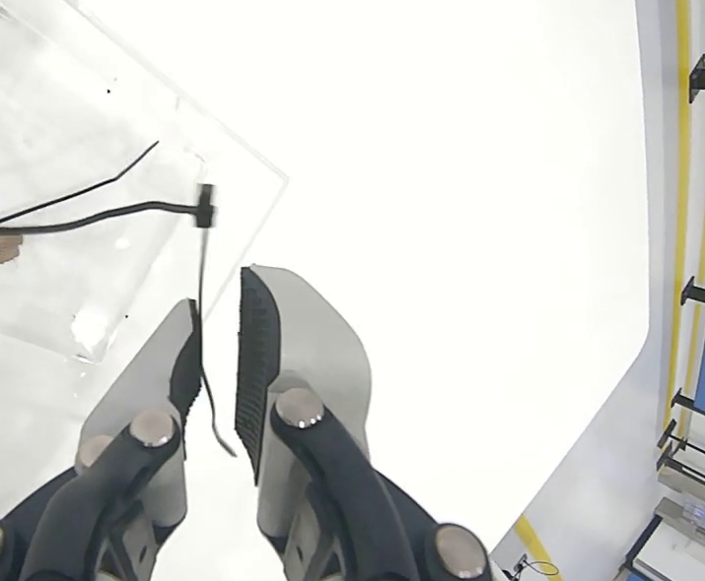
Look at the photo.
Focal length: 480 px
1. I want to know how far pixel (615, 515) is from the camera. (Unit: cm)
375.4
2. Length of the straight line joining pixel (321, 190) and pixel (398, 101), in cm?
6.0
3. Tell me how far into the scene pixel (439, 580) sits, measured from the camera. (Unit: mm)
70
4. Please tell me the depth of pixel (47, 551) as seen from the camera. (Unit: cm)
5.6
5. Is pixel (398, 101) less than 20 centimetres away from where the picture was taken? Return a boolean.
False
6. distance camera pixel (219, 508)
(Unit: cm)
24.4
